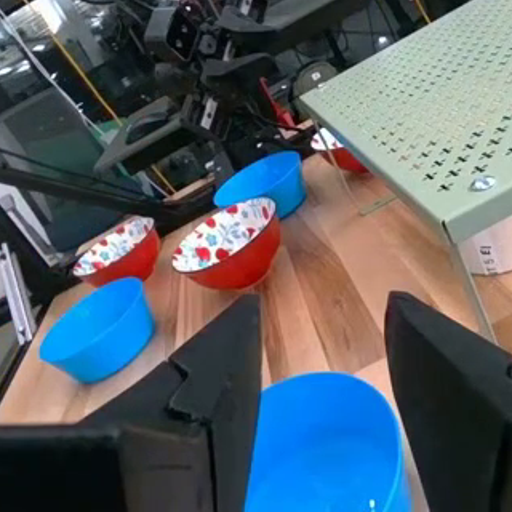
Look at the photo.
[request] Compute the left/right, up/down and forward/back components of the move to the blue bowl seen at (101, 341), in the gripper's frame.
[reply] 17.7 cm to the left, 21.4 cm down and 31.7 cm forward.
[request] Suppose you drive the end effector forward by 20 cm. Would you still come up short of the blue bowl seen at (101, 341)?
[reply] Yes.
